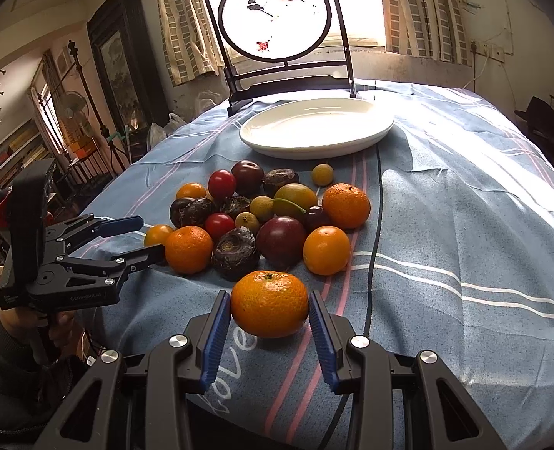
### Can you tell me which is farther away, the white plate @ column 317, row 127 or the mandarin @ column 270, row 304? Return JSON.
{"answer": "white plate"}

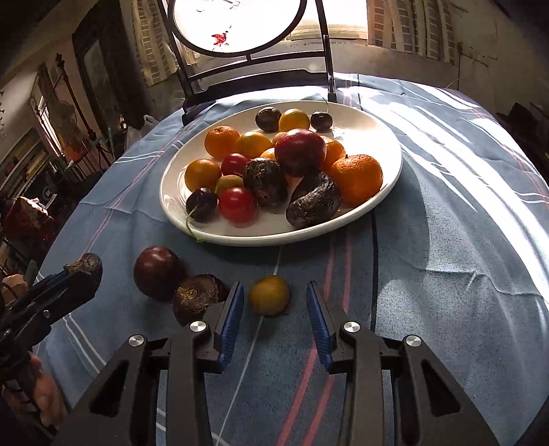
### Can you tell me which is farther away, the plate @ column 388, row 137 or the dark red plum @ column 156, row 271? Return JSON.
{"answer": "plate"}

